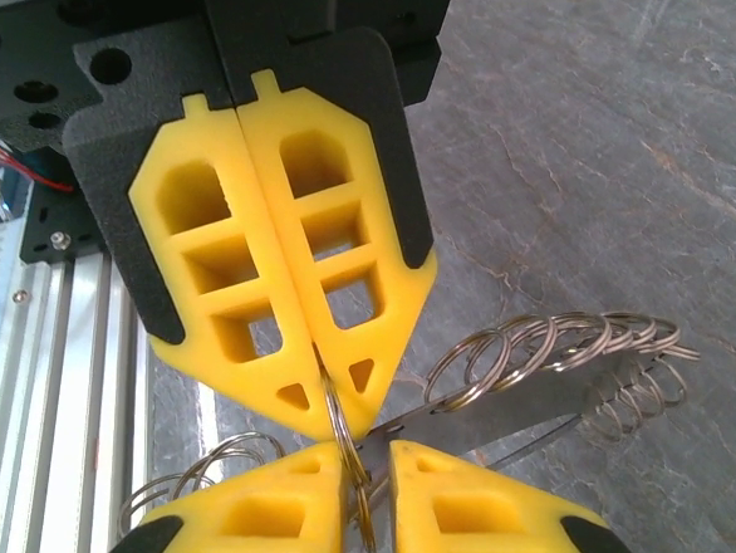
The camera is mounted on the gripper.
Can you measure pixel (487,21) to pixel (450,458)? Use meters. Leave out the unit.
0.502

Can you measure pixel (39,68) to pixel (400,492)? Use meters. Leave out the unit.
0.090

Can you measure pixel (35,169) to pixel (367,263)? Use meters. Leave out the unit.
0.409

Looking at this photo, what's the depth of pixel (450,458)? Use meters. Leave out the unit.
0.081

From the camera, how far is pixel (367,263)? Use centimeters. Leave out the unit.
8.9

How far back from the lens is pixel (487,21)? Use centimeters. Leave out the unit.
48.4

